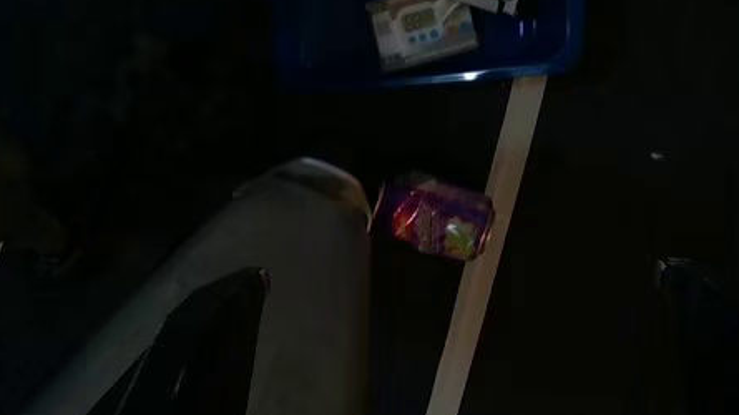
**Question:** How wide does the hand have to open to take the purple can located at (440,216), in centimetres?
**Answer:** Something like 6.6 cm.

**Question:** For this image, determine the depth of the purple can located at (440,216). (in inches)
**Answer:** Roughly 23.1 in from the viewpoint.

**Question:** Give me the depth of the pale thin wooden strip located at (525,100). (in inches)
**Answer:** 24.8 in from the camera.

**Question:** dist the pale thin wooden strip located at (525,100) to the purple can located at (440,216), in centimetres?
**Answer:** Estimated: 14.1 cm.

